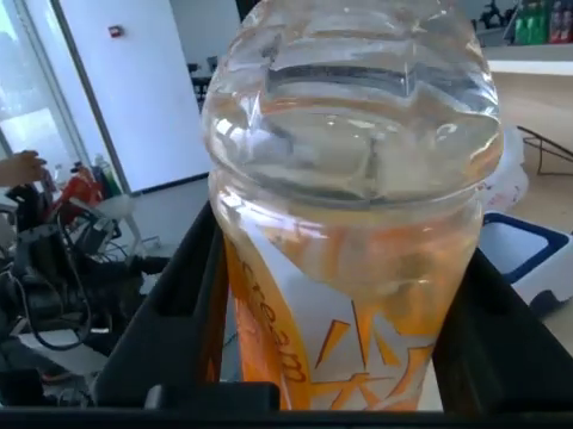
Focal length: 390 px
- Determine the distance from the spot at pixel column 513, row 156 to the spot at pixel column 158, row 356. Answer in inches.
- 22.1 in
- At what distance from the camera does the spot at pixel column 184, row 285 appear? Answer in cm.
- 8.6 cm
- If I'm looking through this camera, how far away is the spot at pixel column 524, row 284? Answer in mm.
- 313 mm
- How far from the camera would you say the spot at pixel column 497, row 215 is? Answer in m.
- 0.393 m
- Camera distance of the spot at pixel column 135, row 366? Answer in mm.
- 68 mm
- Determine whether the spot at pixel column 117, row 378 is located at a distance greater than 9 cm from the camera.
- no
